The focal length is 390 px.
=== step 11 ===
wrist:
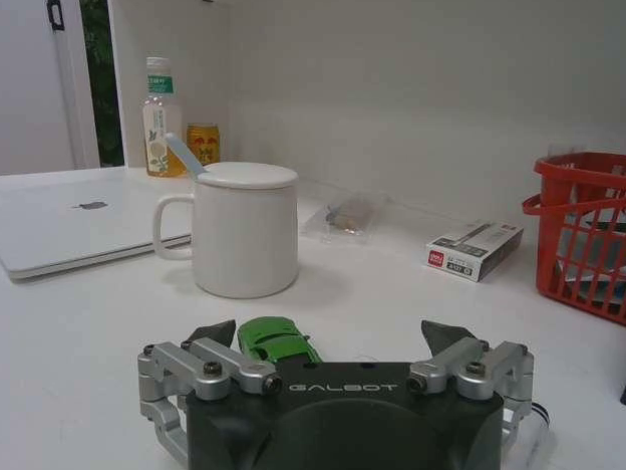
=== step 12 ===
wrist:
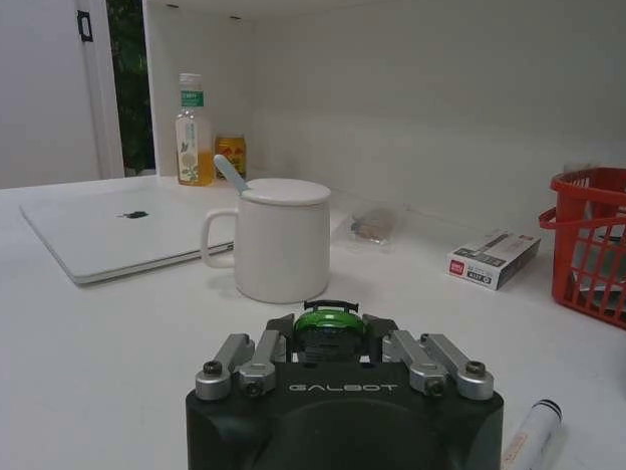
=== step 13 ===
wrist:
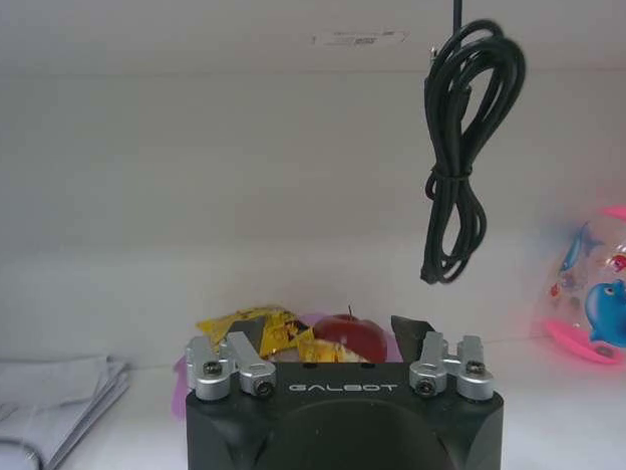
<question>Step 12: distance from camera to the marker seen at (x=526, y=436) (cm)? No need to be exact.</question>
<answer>about 21 centimetres</answer>
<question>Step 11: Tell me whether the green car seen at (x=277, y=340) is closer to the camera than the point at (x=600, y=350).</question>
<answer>yes</answer>
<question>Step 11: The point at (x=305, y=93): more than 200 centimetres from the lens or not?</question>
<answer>no</answer>
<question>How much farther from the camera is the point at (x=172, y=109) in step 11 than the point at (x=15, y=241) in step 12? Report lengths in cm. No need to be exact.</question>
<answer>24 centimetres</answer>
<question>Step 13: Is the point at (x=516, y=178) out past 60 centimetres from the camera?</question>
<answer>no</answer>
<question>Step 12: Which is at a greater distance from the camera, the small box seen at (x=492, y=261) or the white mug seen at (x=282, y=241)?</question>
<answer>the small box</answer>
